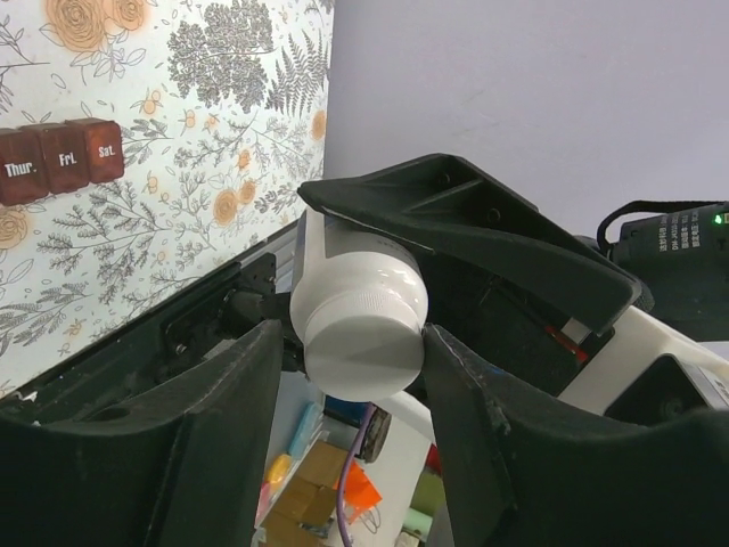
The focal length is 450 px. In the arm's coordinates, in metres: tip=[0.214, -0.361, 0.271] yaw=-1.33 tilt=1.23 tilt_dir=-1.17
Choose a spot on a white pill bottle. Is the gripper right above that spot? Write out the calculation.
White pill bottle: pixel (358, 287)
Where the gripper would land: (351, 331)
Gap right in the picture ≈ 0.003 m
Gap up in the picture ≈ 0.018 m
Picture right, in the arm's axes = (cos(yaw), sin(yaw)) = (cos(-1.33), sin(-1.33)) = (0.238, -0.971)
Picture up, in the arm's axes = (-sin(yaw), cos(yaw)) = (0.971, 0.238)
Move = gap right × picture right + gap up × picture up = 0.003 × (0.238, -0.971) + 0.018 × (0.971, 0.238) = (0.018, 0.001) m
Target = tip + move = (0.214, -0.361) + (0.018, 0.001) = (0.232, -0.360) m
Distance to move = √(0.018² + 0.001²) = 0.018 m
Lined up (within 0.02 m)? 0.018 < 0.02, so yes
